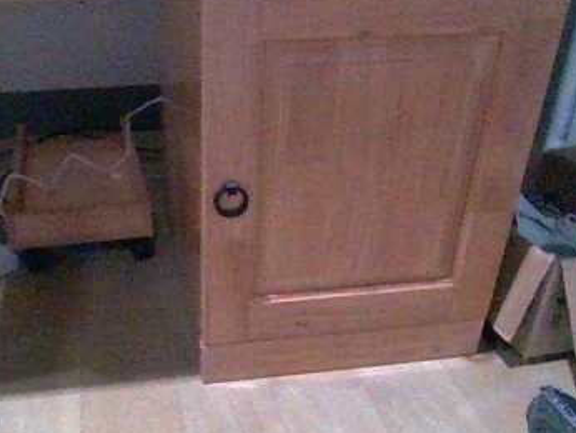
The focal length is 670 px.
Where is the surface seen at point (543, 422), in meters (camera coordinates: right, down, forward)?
(0.037, 0.030, 0.101)

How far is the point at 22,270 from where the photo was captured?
3.733 feet

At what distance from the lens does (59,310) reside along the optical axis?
3.410 ft

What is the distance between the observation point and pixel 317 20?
707mm

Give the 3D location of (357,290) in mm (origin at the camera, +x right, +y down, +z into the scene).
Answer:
(84, 93, 843)

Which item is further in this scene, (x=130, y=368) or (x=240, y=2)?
(x=130, y=368)

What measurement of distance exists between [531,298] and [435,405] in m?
0.187

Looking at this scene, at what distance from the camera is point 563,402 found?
0.097 meters

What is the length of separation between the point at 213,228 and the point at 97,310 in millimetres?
379

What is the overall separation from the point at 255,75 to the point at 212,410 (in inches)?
17.12

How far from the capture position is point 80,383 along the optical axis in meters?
0.883

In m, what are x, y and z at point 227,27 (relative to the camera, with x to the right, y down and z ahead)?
(-0.064, -0.192, 0.687)

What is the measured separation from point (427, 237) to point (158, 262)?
0.533 m

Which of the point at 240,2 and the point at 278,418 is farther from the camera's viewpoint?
the point at 278,418

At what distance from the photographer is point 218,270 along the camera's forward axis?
787mm

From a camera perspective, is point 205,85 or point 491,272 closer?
point 205,85

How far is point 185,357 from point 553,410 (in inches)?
35.07

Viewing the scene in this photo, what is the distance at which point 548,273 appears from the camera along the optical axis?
83.3 cm

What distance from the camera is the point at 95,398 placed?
2.826 ft

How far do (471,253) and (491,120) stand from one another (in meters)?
0.168

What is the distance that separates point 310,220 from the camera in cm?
79.8
